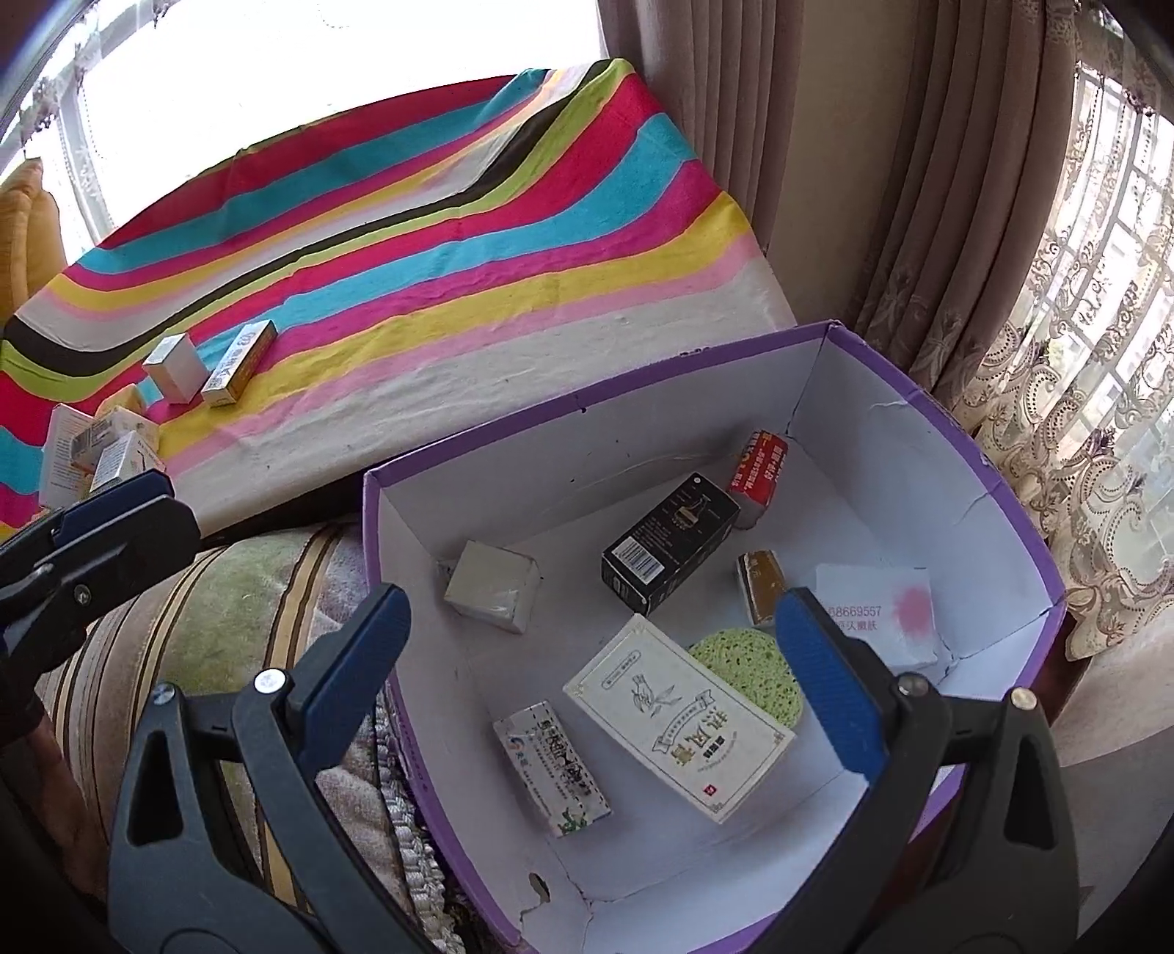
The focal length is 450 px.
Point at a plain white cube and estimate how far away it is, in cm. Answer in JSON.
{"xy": [495, 584], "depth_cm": 24.0}
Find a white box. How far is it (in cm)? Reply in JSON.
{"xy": [882, 481], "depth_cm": 26.7}
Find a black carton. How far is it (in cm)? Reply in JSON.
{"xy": [654, 558], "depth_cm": 24.4}
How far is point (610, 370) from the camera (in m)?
0.240
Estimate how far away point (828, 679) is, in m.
0.077
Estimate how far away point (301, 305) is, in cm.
30.6
